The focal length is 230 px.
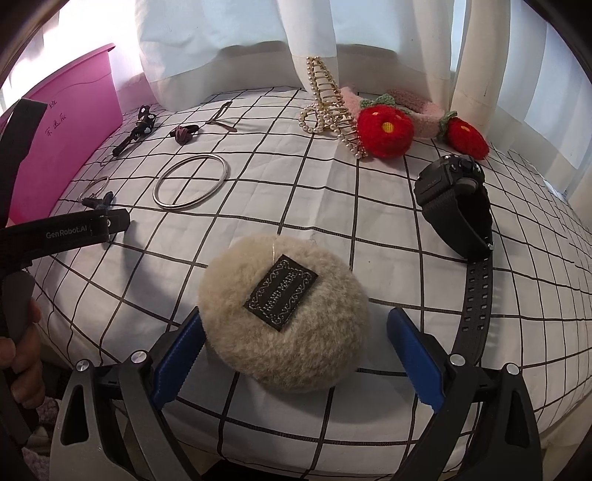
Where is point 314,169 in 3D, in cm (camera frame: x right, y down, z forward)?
(1.4, -6.7, 17.8)

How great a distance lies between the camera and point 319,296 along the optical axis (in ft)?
0.259

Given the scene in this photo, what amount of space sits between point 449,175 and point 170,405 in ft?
0.658

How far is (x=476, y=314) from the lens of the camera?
100 millimetres

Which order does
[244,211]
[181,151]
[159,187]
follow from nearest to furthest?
[244,211] < [159,187] < [181,151]

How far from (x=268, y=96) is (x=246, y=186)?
0.214m

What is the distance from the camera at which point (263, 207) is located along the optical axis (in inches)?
6.13

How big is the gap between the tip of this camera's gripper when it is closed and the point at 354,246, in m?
0.053

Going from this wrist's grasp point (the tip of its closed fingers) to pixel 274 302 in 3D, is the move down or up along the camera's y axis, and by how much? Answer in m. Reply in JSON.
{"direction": "up", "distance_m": 0.019}

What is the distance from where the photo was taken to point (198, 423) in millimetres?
82

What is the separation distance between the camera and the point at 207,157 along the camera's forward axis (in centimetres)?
19.5

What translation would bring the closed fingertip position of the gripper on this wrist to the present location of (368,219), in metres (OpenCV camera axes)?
(0.048, -0.059, 0.020)

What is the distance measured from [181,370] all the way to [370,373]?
3.45 inches

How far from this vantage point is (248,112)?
0.249m

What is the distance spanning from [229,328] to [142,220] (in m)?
0.141

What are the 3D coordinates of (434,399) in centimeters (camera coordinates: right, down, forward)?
(4.7, 5.1, 5.6)

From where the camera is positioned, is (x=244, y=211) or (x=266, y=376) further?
(x=244, y=211)

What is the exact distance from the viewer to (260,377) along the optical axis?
0.074m

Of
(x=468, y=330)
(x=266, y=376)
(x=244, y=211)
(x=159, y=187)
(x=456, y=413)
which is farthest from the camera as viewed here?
(x=159, y=187)

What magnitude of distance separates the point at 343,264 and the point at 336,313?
2.4 cm

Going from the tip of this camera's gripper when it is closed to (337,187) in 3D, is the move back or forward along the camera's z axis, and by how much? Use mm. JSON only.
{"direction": "forward", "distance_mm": 36}

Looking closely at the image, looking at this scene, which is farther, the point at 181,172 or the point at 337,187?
the point at 181,172

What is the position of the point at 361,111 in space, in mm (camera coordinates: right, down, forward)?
(65, -142, 192)

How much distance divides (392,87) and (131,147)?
40.7 centimetres

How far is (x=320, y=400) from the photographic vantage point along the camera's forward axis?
0.091 m

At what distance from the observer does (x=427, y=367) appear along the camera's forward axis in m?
0.066
